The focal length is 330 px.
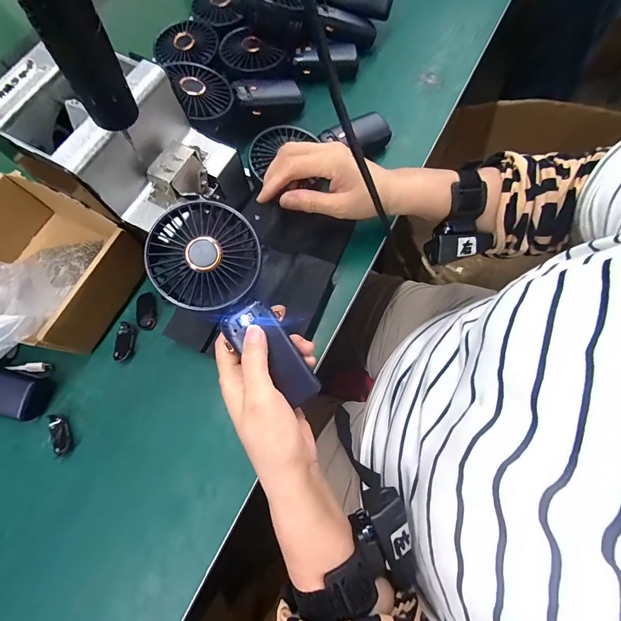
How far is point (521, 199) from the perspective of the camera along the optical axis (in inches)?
12.97

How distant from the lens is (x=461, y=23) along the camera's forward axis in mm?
502

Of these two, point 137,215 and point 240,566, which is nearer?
point 137,215

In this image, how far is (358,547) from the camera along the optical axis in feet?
0.819

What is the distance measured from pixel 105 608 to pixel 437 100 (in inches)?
26.96

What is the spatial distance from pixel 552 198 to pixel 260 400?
338 mm

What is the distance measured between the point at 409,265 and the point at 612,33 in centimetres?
125.1

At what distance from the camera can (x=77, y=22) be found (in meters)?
0.186

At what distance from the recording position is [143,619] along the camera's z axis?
291mm

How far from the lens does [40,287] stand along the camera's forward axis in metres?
0.316

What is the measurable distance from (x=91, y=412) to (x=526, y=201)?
0.495 metres

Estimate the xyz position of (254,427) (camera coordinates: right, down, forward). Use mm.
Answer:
(-40, 83, 232)

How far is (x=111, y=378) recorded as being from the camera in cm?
35.2

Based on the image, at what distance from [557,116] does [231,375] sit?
94.5cm

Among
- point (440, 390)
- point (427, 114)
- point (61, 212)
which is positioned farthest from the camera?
point (427, 114)

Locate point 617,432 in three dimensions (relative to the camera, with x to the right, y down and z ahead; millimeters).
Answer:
(180, 72, 193)

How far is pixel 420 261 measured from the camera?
0.681 metres

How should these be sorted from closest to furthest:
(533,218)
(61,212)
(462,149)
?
(533,218), (61,212), (462,149)

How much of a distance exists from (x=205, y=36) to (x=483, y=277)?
1.905 feet

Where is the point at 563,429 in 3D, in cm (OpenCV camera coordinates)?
(17.0, 8.0, 22.1)

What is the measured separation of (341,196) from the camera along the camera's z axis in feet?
1.030

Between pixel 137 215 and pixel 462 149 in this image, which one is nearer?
pixel 137 215
